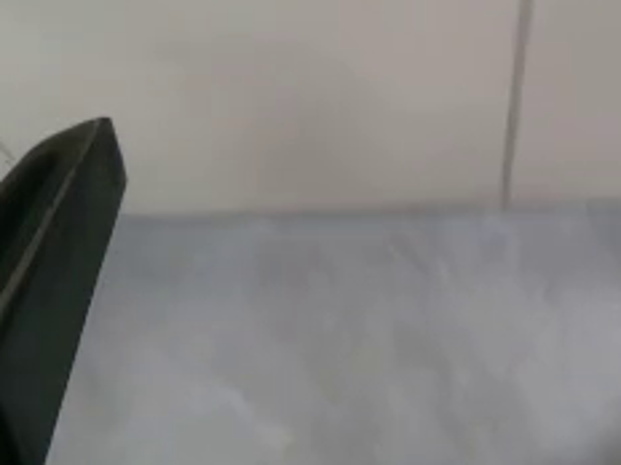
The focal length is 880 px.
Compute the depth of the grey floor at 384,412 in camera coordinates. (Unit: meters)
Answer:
Approx. 0.800 m.
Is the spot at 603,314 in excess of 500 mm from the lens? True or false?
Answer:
True.
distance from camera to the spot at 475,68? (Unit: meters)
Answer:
Approx. 0.584 m.
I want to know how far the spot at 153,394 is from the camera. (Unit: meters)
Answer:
Approx. 0.828 m.
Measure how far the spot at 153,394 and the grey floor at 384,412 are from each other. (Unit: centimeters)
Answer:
Approx. 21.1 cm.
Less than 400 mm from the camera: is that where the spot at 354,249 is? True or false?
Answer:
False.
